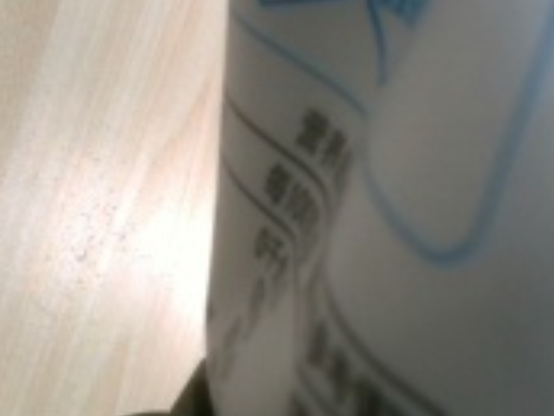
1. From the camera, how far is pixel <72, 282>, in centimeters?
Depth: 20.1 cm.
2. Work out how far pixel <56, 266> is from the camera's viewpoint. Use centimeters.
It's roughly 19.4 cm from the lens.
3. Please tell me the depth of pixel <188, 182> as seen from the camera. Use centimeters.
It's roughly 24.4 cm from the lens.
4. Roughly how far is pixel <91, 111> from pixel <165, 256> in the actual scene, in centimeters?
Around 6.4 cm, point to point.
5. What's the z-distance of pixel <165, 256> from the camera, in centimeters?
I'd estimate 24.2 cm.
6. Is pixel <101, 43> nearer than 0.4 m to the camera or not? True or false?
true
